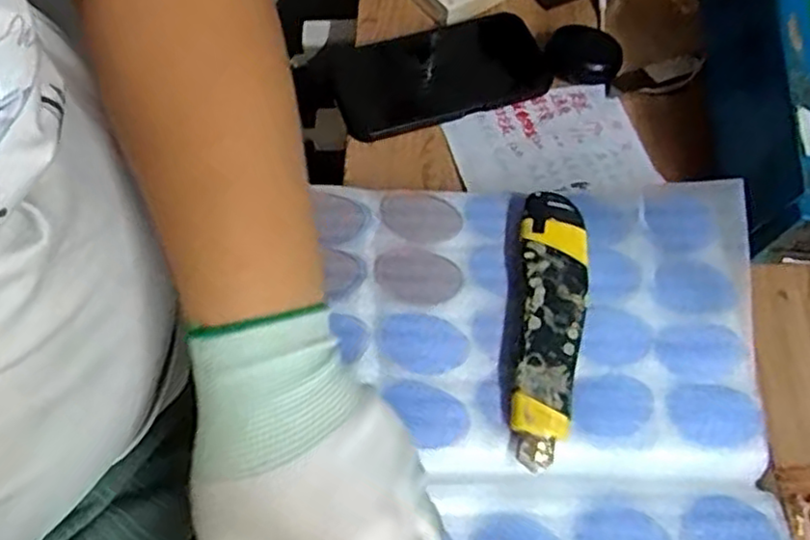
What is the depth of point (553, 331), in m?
0.38
